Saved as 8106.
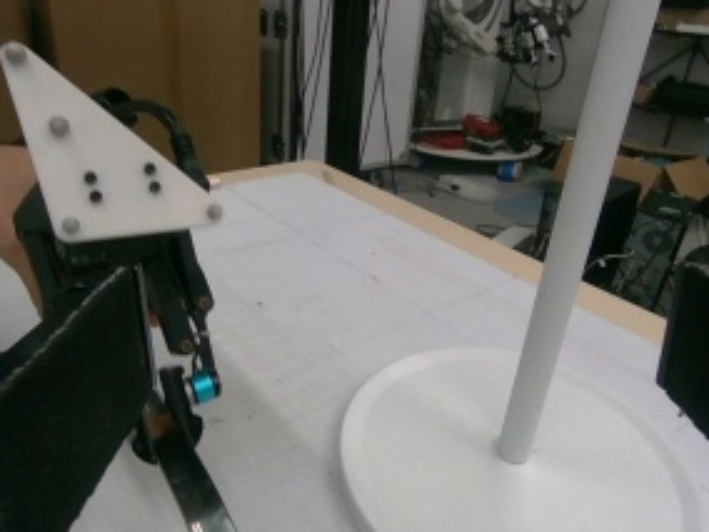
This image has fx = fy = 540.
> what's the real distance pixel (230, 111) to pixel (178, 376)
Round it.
2.0 meters
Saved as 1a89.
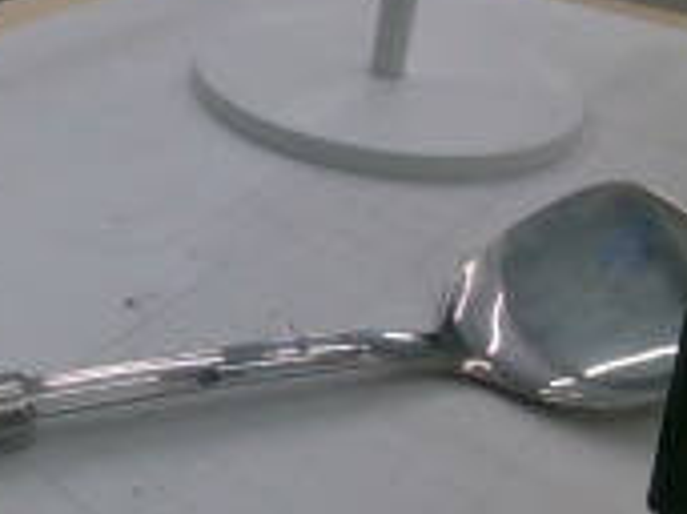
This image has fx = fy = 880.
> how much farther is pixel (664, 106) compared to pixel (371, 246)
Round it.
0.2 meters
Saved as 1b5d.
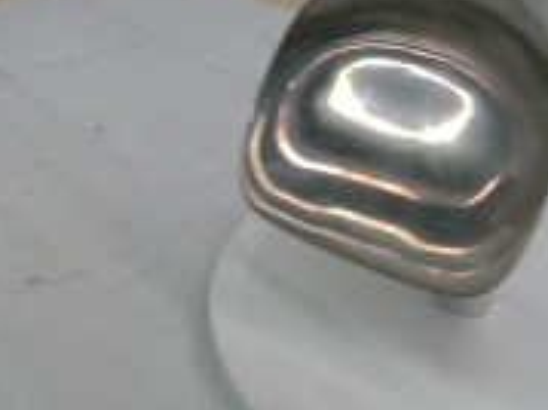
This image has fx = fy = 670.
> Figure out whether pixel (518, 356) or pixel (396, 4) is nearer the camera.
pixel (396, 4)
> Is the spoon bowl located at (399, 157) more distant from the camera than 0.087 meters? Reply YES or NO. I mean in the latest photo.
YES
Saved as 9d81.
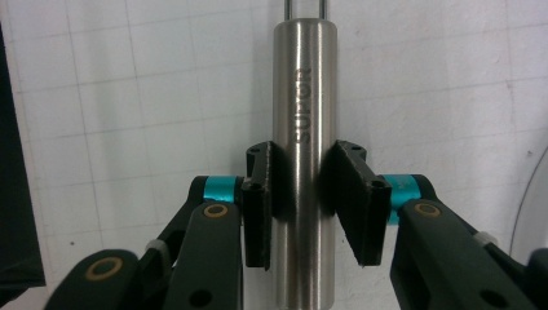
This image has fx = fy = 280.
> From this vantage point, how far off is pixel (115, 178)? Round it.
0.1 meters
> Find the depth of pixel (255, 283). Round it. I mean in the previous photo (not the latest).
0.3 meters
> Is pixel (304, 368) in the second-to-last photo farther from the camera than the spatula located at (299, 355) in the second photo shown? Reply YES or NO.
NO
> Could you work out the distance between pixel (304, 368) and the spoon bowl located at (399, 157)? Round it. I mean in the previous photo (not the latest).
0.1 meters
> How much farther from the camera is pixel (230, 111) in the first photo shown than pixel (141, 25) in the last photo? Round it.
2.0 meters
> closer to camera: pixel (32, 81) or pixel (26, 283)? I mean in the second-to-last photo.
pixel (26, 283)
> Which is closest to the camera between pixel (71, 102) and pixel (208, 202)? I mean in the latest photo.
pixel (208, 202)
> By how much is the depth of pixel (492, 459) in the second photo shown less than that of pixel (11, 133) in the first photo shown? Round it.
1.2 meters
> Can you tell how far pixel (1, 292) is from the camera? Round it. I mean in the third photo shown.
0.3 meters
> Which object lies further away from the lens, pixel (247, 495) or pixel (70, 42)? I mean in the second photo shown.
pixel (70, 42)
